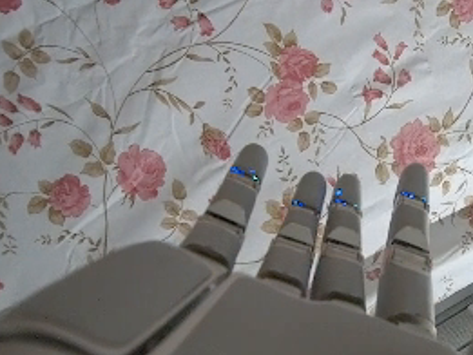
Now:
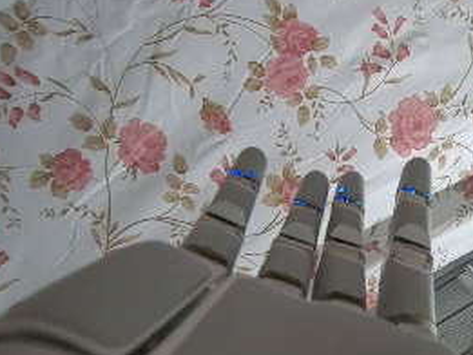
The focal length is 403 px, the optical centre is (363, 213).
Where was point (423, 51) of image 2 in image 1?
[424, 76]
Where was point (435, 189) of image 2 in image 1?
[440, 213]
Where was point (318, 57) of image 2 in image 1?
[318, 82]
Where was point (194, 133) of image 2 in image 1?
[193, 158]
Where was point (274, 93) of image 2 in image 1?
[274, 118]
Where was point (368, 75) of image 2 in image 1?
[369, 100]
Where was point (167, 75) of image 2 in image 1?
[168, 101]
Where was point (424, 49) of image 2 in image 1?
[426, 75]
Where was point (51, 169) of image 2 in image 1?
[49, 195]
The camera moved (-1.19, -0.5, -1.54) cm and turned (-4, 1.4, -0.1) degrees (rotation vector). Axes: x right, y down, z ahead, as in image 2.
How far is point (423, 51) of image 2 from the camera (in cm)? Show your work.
Same point in image 1: (424, 76)
Lens distortion: small, but non-square pixels can throw off triangulation
Depth by eye ≈ 60.8 cm
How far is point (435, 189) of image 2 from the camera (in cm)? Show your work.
Same point in image 1: (440, 213)
Lens distortion: small
Corrected for the turn = (440, 213) rotated by (4, -1.4, 0.1) degrees = (430, 185)
Disparity in x = 430 - 435 = -5 px, too small to triangulate
Depth by eye ≈ 69.4 cm
